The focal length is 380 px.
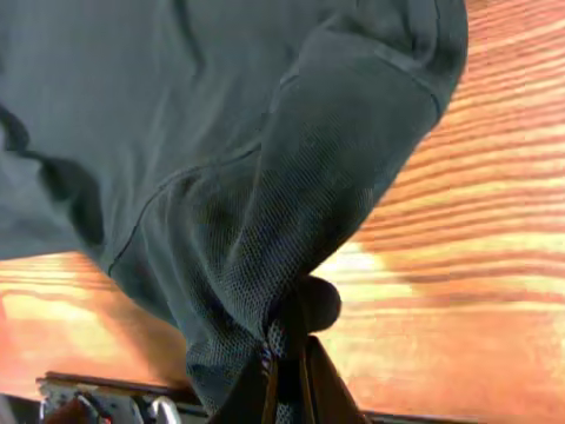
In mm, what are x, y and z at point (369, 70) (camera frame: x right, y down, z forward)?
(45, -73, 195)

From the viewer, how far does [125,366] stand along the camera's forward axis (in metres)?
0.454

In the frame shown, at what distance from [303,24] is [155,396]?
15.14 inches

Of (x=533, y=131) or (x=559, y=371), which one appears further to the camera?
(x=559, y=371)

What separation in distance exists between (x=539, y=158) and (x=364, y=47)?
0.352 feet

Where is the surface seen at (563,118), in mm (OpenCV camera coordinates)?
(138, -46, 181)

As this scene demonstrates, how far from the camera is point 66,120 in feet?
1.233

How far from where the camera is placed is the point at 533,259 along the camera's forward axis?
0.669ft

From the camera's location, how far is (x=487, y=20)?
187mm

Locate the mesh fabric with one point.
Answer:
[252,224]

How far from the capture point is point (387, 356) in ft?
0.876

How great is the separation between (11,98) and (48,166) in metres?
0.090

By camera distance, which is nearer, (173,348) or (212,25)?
(212,25)

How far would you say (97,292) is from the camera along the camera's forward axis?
44.2 cm

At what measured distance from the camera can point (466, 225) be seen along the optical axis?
0.715 ft

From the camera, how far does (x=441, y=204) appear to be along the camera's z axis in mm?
222

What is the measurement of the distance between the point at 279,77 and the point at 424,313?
0.179 m

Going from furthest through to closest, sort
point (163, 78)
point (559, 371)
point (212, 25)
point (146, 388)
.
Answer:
point (146, 388), point (163, 78), point (212, 25), point (559, 371)
